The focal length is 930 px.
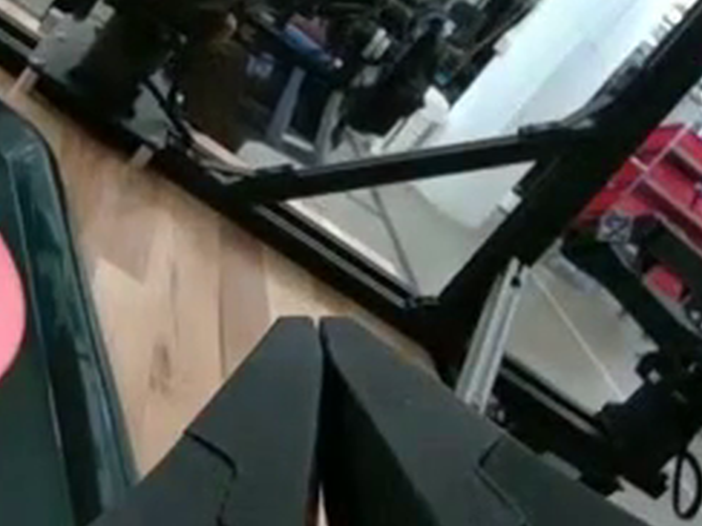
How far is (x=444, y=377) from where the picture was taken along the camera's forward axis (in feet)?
2.673

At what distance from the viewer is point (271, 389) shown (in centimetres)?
8.5

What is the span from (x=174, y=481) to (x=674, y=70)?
77.5 centimetres

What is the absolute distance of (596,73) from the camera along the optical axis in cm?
530.2

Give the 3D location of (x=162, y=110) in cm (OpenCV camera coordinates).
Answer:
(-15.5, -12.5, 74.7)

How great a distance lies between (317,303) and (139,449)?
340 mm

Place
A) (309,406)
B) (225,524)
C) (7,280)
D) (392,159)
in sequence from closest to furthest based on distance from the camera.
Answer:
(225,524), (309,406), (7,280), (392,159)

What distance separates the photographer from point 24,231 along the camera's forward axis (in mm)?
508

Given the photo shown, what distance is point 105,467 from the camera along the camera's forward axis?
1.225 feet

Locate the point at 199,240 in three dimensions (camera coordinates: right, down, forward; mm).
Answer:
(-114, -17, 690)

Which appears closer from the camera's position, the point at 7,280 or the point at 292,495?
the point at 292,495

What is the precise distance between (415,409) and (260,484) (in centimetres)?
2.0

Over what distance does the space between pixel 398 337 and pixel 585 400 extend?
30.1 centimetres

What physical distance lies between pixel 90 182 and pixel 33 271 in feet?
0.551

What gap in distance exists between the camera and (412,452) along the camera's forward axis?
75 millimetres

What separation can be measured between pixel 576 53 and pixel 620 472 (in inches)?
184.33

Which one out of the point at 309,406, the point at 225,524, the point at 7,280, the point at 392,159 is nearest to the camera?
the point at 225,524

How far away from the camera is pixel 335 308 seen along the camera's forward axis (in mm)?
771

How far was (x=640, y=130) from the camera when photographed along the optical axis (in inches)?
30.70

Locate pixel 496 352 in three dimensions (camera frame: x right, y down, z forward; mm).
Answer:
(117, 72, 796)

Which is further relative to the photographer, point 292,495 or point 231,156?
point 231,156

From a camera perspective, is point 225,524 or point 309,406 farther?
point 309,406

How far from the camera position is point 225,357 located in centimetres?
56.1
